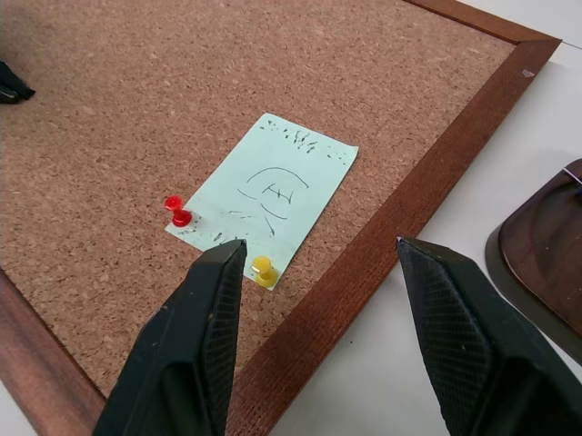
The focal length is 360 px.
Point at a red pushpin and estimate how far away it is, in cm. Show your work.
Pixel: (178, 211)
Edges: (167, 197), (186, 225)
Size in the image = √((186 − 167)² + (225 − 197)²) = 34 px
Real size ≈ 1.4 cm
Distance from the camera = focal length × real size ÷ size in the image = 360 × 1.4 ÷ 34 = 14.8 cm
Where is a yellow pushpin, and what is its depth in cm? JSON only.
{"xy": [263, 270], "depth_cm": 12.0}
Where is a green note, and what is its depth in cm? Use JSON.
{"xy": [272, 191], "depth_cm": 15.1}
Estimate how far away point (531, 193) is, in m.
0.16
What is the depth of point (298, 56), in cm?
19.7
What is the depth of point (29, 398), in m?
0.11
